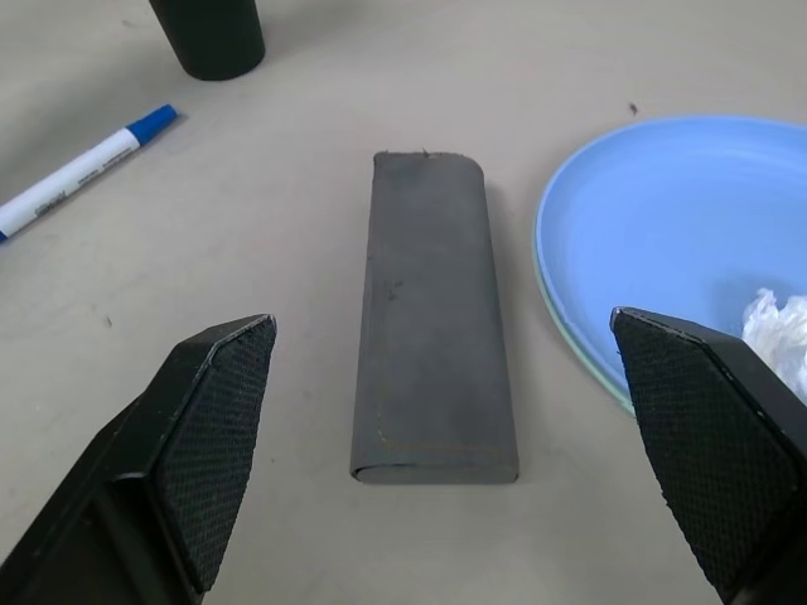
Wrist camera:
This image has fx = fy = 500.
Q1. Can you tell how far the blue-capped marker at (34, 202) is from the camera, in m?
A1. 0.281 meters

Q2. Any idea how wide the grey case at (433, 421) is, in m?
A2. 0.058 meters

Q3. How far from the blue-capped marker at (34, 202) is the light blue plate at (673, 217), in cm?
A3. 34.7 centimeters

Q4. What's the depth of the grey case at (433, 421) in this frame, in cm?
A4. 18.3 centimeters

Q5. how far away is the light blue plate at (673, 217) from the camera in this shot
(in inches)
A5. 9.8 inches

